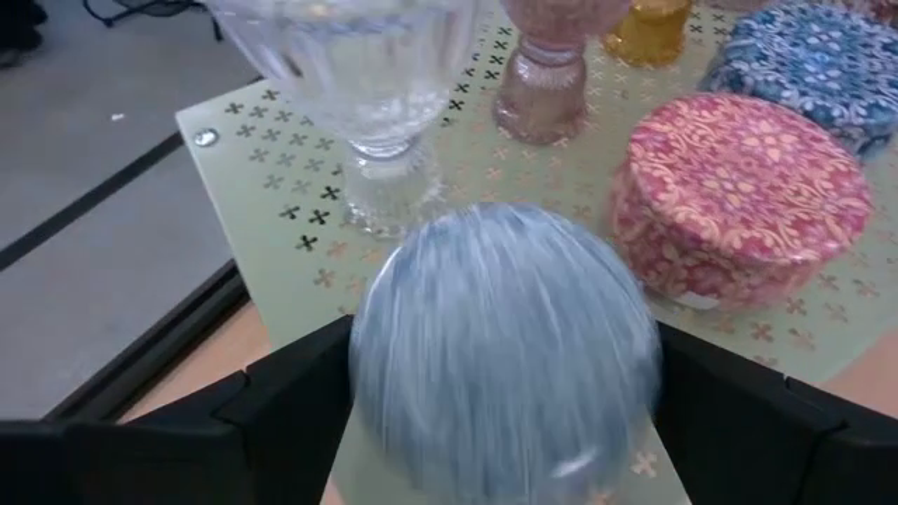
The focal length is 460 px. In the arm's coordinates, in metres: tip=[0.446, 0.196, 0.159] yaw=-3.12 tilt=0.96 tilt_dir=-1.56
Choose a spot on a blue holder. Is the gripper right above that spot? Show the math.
Blue holder: at (507, 372)
Going straight down, the gripper lands at: (495, 336)
Error right in the image: about -0.001 m
Error up in the image: about -0.018 m
Image right, in the arm's axes = (cos(yaw), sin(yaw)) = (cos(-3.12), sin(-3.12)) = (-1.000, -0.022)
Image up, in the arm's axes = (-sin(yaw), cos(yaw)) = (0.022, -1.000)
Move = error right * image right + error up * image up = -0.001 * (-1.000, -0.022) + (-0.018) * (0.022, -1.000) = (0.001, 0.018) m
Target = tip + move = (0.446, 0.196) + (0.001, 0.018) = (0.447, 0.214) m
Distance to move = sqrt(0.001^2 + 0.018^2) = 0.018 m
Lined up (within 0.02 m)? 0.018 < 0.02, so yes
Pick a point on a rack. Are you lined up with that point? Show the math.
Rack: at (281, 183)
Going straight down, the gripper lands at: (495, 336)
Error right in the image: about -0.074 m
Error up in the image: about 0.072 m
Image right, in the arm's axes = (cos(yaw), sin(yaw)) = (cos(-3.12), sin(-3.12)) = (-1.000, -0.022)
Image up, in the arm's axes = (-sin(yaw), cos(yaw)) = (0.022, -1.000)
Move = error right * image right + error up * image up = -0.074 * (-1.000, -0.022) + 0.072 * (0.022, -1.000) = (0.076, -0.070) m
Target = tip + move = (0.446, 0.196) + (0.076, -0.070) = (0.522, 0.126) m
Distance to move = sqrt(0.076^2 + (-0.070)^2) = 0.103 m
Lined up (within 0.02 m)? 0.103 >= 0.02, so no
